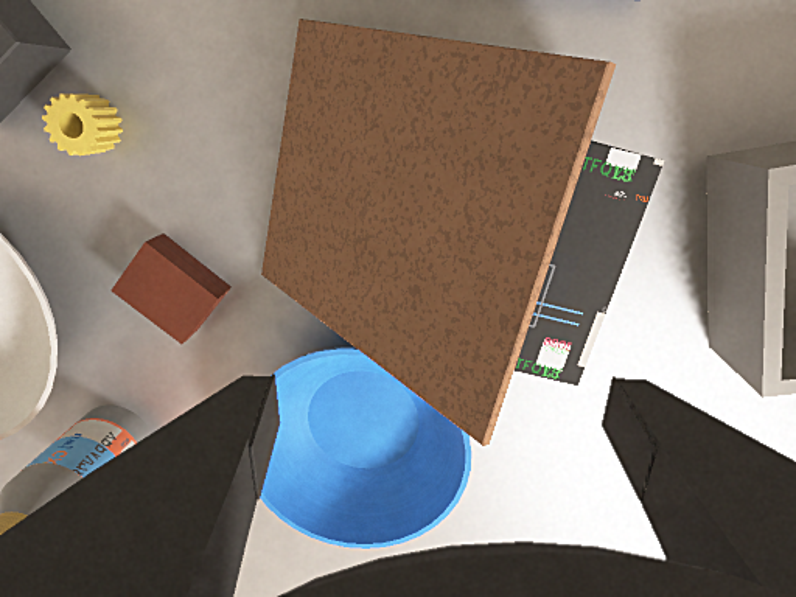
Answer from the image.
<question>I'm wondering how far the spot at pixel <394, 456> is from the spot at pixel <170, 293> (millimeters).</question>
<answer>153</answer>
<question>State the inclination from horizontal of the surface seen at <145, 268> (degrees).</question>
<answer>0</answer>
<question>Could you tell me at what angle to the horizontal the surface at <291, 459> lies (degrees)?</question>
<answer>47</answer>
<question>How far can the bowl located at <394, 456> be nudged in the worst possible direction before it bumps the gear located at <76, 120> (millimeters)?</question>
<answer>135</answer>
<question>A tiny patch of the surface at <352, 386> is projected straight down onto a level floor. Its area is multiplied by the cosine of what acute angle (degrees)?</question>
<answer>0</answer>
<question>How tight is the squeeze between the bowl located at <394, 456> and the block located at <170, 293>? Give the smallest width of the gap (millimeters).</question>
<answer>47</answer>
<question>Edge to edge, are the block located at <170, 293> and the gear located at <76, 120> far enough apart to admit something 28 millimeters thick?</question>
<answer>Yep</answer>
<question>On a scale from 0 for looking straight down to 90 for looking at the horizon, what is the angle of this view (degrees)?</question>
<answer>20</answer>
